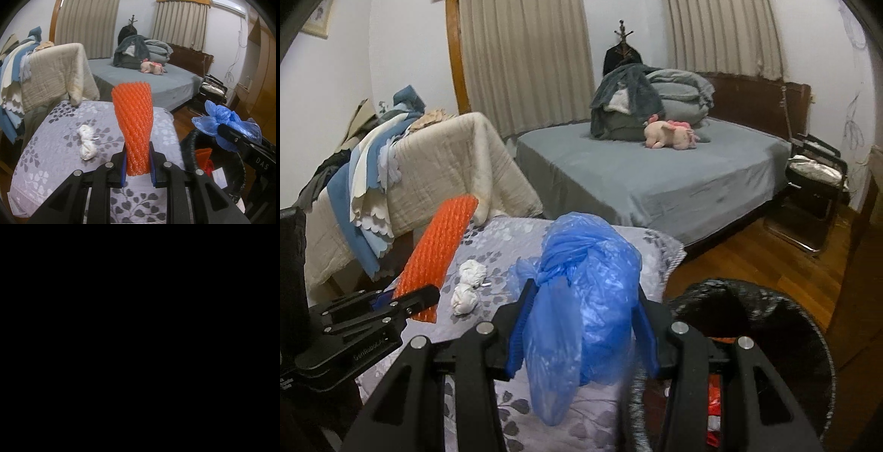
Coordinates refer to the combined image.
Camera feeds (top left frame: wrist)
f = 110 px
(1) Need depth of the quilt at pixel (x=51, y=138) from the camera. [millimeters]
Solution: I'd estimate 282mm.
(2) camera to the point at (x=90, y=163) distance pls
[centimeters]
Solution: Approximately 25.6cm.
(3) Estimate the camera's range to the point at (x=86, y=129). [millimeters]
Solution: It's roughly 311mm from the lens.
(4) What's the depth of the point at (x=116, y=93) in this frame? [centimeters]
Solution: The depth is 14.5cm.
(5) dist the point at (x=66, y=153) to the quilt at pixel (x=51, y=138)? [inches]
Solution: Roughly 3.9in in a straight line.
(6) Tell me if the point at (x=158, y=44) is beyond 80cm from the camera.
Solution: Yes
